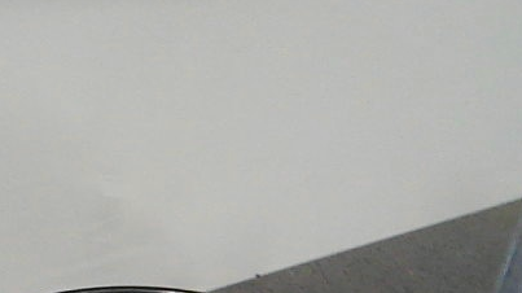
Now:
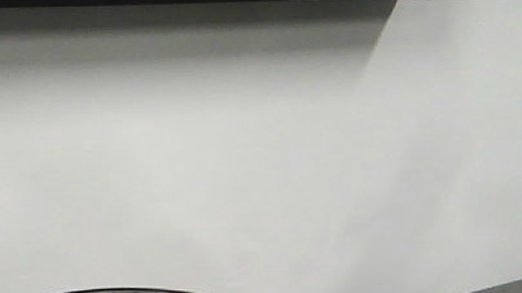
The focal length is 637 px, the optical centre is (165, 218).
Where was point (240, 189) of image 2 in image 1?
[98, 118]
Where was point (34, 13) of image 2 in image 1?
out of view
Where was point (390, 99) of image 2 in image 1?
[280, 6]
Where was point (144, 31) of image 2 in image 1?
out of view
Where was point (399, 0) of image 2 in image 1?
out of view
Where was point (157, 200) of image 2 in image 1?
out of view
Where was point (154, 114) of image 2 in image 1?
out of view
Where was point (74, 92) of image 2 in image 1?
out of view
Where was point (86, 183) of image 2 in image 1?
out of view
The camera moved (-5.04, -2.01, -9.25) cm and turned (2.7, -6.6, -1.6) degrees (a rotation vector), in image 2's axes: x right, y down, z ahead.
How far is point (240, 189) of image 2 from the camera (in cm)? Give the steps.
Same point in image 1: (98, 118)
Lens distortion: small
Corrected for the turn = (98, 118) rotated by (-2.7, 6.6, 1.6) degrees = (174, 148)
Disparity in x = 174 - 240 = -66 px
Pixels from centre = 174 - 165 = 9 px
Depth = (focal length · move right - pixels from centre · move ahead) / disparity = (637 · (-5.04) - 9 · (-9.25)) / (-66) = (-3210.48 - (-83.25)) / (-66) = -3127.23 / (-66) = 47.4 cm
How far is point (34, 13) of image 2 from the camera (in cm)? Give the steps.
Same point in image 1: out of view, so can't triangulate
Estimated depth ≈ 36.0 cm
